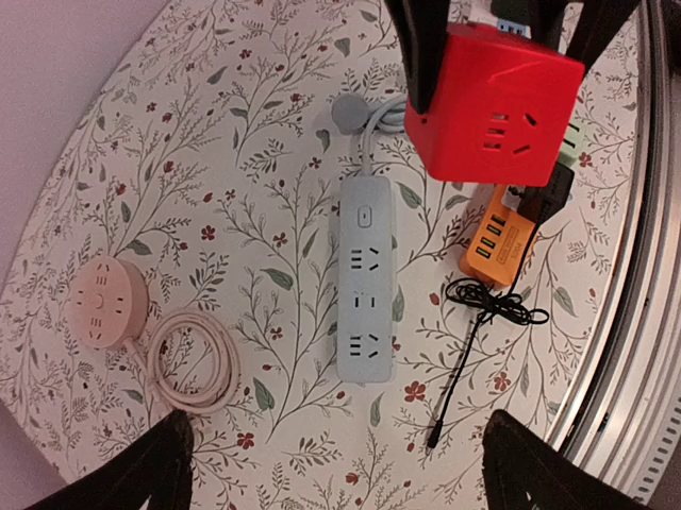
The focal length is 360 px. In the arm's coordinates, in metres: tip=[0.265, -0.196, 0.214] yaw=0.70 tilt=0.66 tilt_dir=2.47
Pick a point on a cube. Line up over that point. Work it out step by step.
Cube: at (495, 101)
Where the gripper would land: (375, 366)
Error right in the image ≈ 0.057 m
Error up in the image ≈ 0.110 m
Image right, in the arm's axes = (cos(yaw), sin(yaw)) = (cos(0.70), sin(0.70)) = (0.765, 0.644)
Image up, in the arm's axes = (-sin(yaw), cos(yaw)) = (-0.644, 0.765)
Move = error right × image right + error up × image up = 0.057 × (0.765, 0.644) + 0.110 × (-0.644, 0.765) = (-0.027, 0.121) m
Goal = tip + move = (0.265, -0.196) + (-0.027, 0.121) = (0.238, -0.075) m
Length of the move = √((-0.027)² + 0.121²) = 0.124 m
Already lined up (within 0.02 m)? 0.124 ≥ 0.02, so no
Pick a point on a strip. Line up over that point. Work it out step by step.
Strip: at (365, 278)
Where the gripper would land: (375, 366)
Error right in the image ≈ -0.007 m
Error up in the image ≈ 0.070 m
Image right, in the arm's axes = (cos(yaw), sin(yaw)) = (cos(0.70), sin(0.70)) = (0.765, 0.644)
Image up, in the arm's axes = (-sin(yaw), cos(yaw)) = (-0.644, 0.765)
Move = error right × image right + error up × image up = -0.007 × (0.765, 0.644) + 0.070 × (-0.644, 0.765) = (-0.050, 0.049) m
Goal = tip + move = (0.265, -0.196) + (-0.050, 0.049) = (0.215, -0.147) m
Length of the move = √((-0.050)² + 0.049²) = 0.070 m
Already lined up (within 0.02 m)? 0.070 ≥ 0.02, so no
